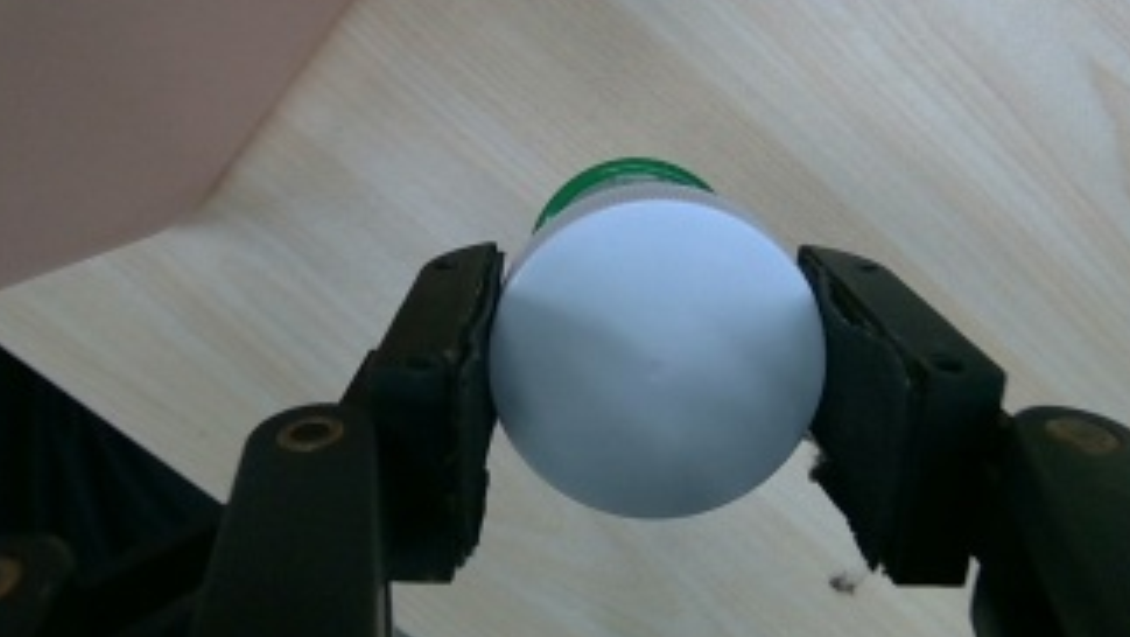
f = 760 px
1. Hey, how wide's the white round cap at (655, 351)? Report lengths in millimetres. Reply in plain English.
The real width of the white round cap at (655, 351) is roughly 39 millimetres.
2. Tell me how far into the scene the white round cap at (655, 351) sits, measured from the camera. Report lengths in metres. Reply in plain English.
Looking through the camera, the white round cap at (655, 351) is about 0.085 metres away.
